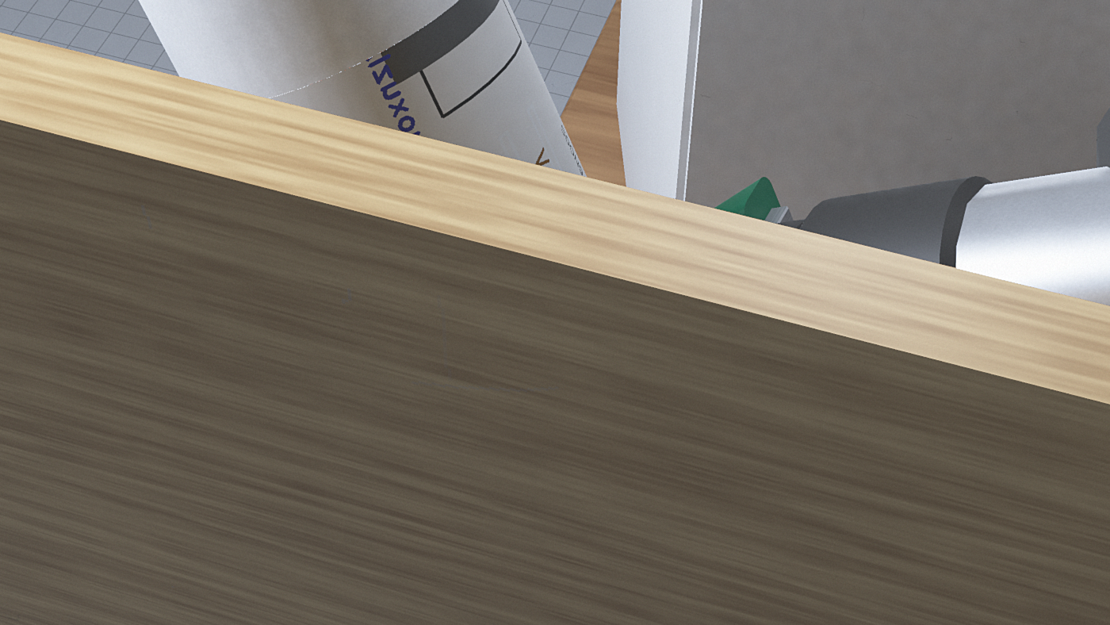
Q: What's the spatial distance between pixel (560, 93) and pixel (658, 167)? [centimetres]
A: 139.3 cm
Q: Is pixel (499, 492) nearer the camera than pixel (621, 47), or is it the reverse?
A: pixel (499, 492)
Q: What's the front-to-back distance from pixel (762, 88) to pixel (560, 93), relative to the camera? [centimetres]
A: 148.8 cm
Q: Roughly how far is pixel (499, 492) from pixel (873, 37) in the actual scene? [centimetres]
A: 39.2 cm
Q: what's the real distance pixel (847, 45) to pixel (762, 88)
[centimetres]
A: 3.6 cm
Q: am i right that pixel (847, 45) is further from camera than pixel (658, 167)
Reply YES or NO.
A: NO
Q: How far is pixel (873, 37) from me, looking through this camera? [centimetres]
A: 71.8 cm
